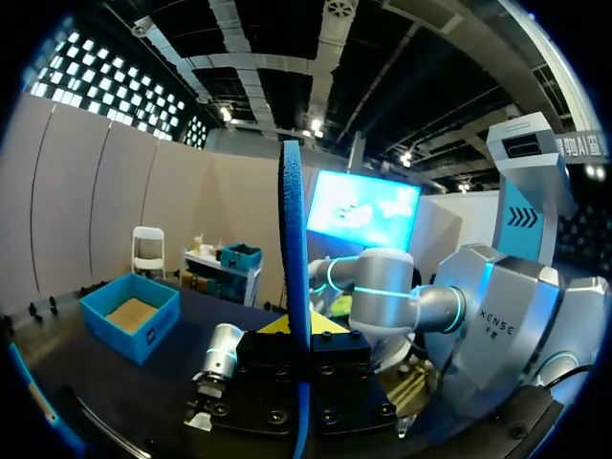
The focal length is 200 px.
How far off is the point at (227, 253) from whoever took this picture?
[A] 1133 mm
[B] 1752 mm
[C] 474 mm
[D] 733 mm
B
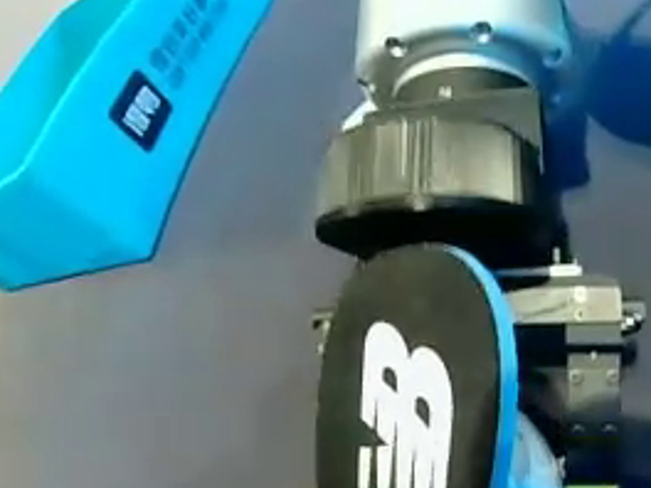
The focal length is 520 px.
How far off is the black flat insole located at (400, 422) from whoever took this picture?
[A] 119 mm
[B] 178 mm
A
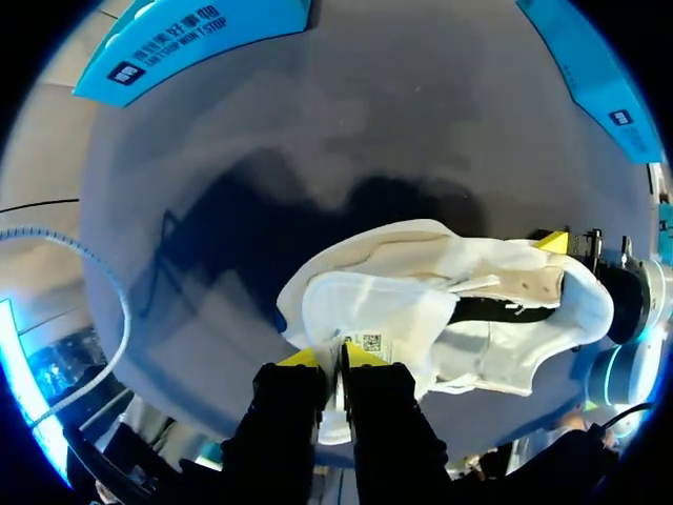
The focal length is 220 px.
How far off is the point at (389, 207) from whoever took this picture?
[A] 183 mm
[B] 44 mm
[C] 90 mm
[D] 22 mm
A
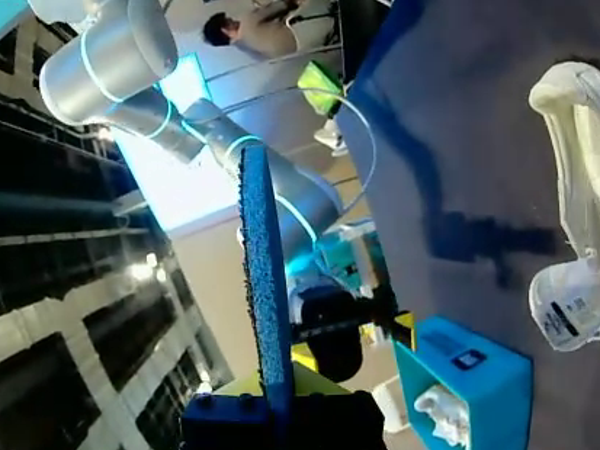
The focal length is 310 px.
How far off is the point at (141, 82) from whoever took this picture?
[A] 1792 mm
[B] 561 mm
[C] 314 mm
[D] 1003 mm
C
